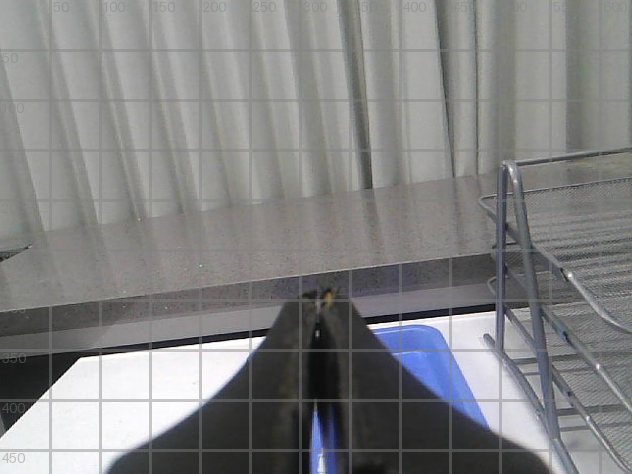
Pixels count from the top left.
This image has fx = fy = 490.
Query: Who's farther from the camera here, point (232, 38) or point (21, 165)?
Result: point (21, 165)
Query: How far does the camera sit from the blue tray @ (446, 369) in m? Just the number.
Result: 0.58
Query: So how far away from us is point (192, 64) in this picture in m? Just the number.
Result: 1.26
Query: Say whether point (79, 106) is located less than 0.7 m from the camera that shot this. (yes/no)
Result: no
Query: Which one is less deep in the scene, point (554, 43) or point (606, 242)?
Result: point (606, 242)
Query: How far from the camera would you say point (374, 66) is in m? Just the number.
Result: 1.22
